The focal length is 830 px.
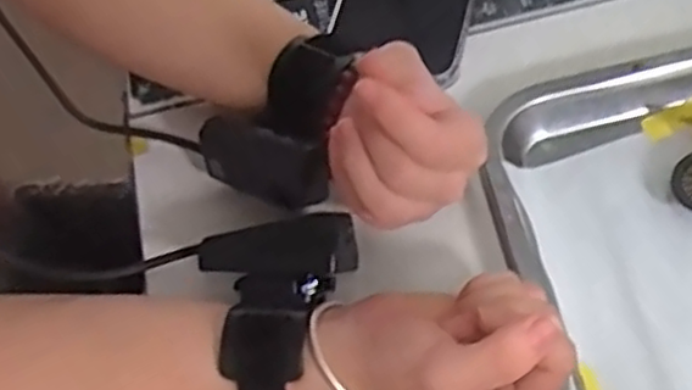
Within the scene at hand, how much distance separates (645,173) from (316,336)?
0.640 ft

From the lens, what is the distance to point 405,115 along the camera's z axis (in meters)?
0.34

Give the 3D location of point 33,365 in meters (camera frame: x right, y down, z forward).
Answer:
(-0.132, 0.074, 0.376)

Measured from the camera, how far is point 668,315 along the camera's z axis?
1.269ft

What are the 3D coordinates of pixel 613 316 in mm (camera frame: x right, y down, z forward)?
(132, 59, 390)

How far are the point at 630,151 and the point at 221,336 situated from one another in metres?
0.23

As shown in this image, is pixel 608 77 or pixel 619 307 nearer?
pixel 619 307

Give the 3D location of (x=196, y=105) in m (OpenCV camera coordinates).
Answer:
(-0.083, -0.051, 0.501)

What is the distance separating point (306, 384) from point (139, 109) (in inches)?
8.81

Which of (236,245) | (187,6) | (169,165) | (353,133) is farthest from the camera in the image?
(187,6)

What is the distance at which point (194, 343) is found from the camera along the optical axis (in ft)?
1.23

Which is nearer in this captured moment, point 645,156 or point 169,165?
point 645,156

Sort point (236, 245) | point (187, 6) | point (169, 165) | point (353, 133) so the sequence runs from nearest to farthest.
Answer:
1. point (353, 133)
2. point (236, 245)
3. point (169, 165)
4. point (187, 6)

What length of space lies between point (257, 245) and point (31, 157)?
0.71m

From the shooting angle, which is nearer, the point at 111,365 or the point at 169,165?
the point at 111,365

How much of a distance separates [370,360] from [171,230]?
0.567ft

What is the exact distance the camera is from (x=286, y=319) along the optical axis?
36.9cm

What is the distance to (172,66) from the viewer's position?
1.864 ft

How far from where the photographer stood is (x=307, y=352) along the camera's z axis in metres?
0.36

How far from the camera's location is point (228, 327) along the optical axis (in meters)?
0.37

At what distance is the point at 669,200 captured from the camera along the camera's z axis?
0.41m

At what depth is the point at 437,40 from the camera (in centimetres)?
48.0

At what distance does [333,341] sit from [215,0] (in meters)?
0.28
